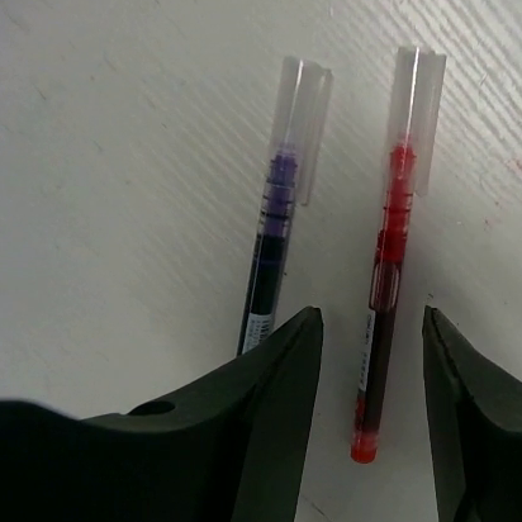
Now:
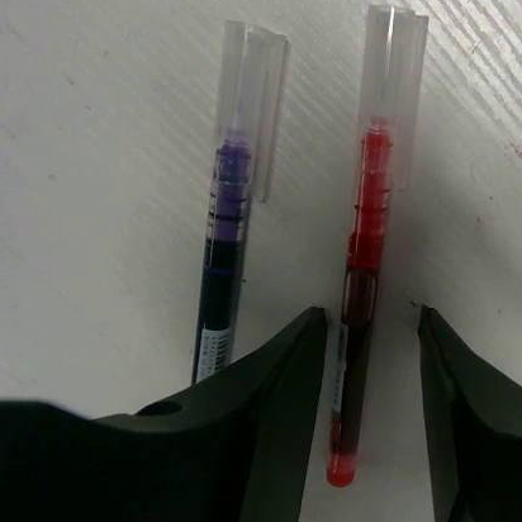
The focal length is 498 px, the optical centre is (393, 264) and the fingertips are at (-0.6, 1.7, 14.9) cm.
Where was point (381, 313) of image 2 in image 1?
[403, 301]
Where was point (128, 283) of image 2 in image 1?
[184, 275]
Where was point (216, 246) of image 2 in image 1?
[265, 240]
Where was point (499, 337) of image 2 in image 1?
[506, 328]
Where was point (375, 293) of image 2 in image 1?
[399, 283]
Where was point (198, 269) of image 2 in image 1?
[247, 262]
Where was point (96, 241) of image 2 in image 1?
[161, 238]
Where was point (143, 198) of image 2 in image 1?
[204, 202]
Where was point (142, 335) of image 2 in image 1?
[193, 321]
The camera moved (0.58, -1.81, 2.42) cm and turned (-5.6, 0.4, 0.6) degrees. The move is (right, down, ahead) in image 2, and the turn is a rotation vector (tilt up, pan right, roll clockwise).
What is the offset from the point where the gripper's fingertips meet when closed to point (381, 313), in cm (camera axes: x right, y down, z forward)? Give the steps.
In image 1: (403, 301)
Lens distortion: small
Without the rotation = (403, 301) rotated by (5.6, -0.4, -0.6) degrees = (400, 252)
Disparity in y = 252 - 313 = -61 px
Pixels from centre = 252 - 264 = -12 px
Depth = (focal length * move down - pixels from centre * move ahead) / disparity = (498 * (-1.81) - (-12) * 2.42) / (-61) = (-901.38 - (-29.04)) / (-61) = -872.34 / (-61) = 14.3 cm
Right of the camera = (x - centre x) * depth / focal length = (381 - 393) * 14.3 / 498 = -0.3 cm
Down from the camera = (y - centre y) * depth / focal length = (313 - 264) * 14.3 / 498 = 1.4 cm
From the fingertips = (right, down, depth) - fingertips = (-0.3, 1.4, 14.3) - (-0.6, 1.7, 14.9) = (0.3, -0.3, -0.6) cm
Is that point where the fingertips would close? yes
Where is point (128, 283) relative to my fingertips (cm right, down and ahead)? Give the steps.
In image 1: (184, 275)
Lens distortion: small
Without the rotation = (184, 275) rotated by (5.6, -0.4, -0.6) degrees = (179, 228)
Disparity in y = 228 - 283 = -55 px
Pixels from centre = 228 - 264 = -36 px
Depth = (focal length * move down - pixels from centre * move ahead) / disparity = (498 * (-1.81) - (-36) * 2.42) / (-55) = (-901.38 - (-87.12)) / (-55) = -814.26 / (-55) = 14.8 cm
Right of the camera = (x - centre x) * depth / focal length = (128 - 393) * 14.8 / 498 = -7.9 cm
Down from the camera = (y - centre y) * depth / focal length = (283 - 264) * 14.8 / 498 = 0.6 cm
From the fingertips = (right, down, depth) - fingertips = (-7.9, 0.6, 14.8) - (-0.6, 1.7, 14.9) = (-7.3, -1.1, -0.1) cm
Is that point where the fingertips would close? no
